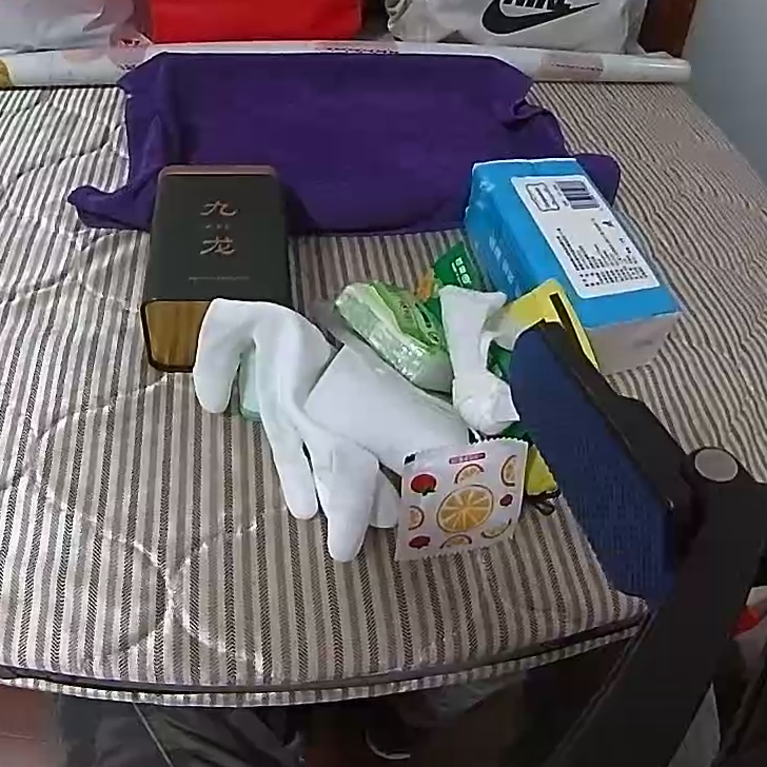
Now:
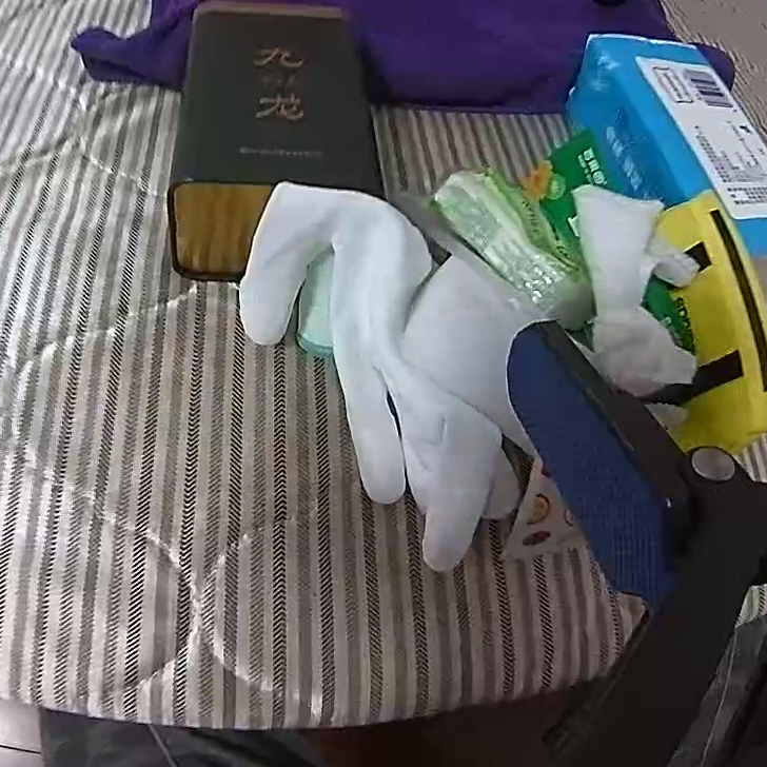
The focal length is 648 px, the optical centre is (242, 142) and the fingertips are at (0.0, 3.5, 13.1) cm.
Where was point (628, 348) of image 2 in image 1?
[475, 400]
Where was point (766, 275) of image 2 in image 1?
[620, 338]
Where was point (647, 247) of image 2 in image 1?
[487, 328]
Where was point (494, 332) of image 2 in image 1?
[373, 394]
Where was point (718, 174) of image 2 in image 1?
[572, 264]
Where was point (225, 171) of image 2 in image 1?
[180, 292]
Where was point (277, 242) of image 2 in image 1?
[215, 340]
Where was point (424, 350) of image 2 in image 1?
[321, 409]
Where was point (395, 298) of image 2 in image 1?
[299, 375]
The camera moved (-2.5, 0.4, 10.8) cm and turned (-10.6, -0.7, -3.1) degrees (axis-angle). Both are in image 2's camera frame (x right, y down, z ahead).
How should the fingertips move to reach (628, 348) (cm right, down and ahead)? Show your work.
In image 1: (475, 400)
Lens distortion: too large to triangulate
Depth by eye ≈ 19.2 cm
Right of the camera ≈ 13.7 cm
Down from the camera ≈ 7.3 cm
Offset = (right, down, depth) - fingertips = (13.7, 7.3, 19.2) - (0.0, 3.5, 13.1) = (13.7, 3.8, 6.1) cm
Would the fingertips close on that exact spot? no
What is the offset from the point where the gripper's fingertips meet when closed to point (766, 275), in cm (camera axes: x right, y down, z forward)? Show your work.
In image 1: (620, 338)
Lens distortion: too large to triangulate
Depth by eye ≈ 22.6 cm
Right of the camera ≈ 24.7 cm
Down from the camera ≈ 6.3 cm
Offset = (right, down, depth) - fingertips = (24.7, 6.3, 22.6) - (0.0, 3.5, 13.1) = (24.7, 2.8, 9.5) cm
Would the fingertips close on that exact spot? no
